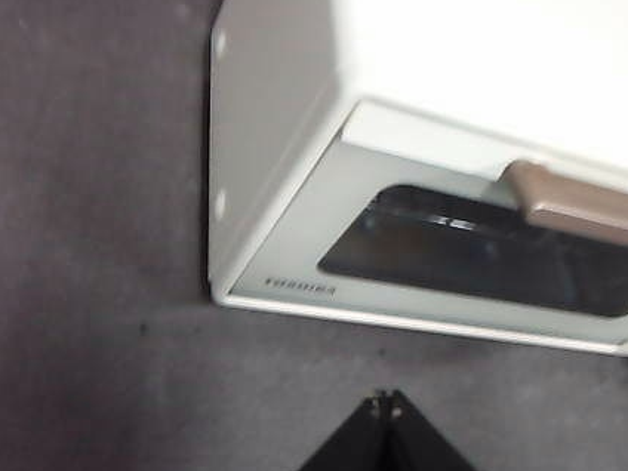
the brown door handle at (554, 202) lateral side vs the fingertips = right
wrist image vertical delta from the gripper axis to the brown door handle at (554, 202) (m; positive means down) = -0.006
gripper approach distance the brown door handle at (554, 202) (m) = 0.155
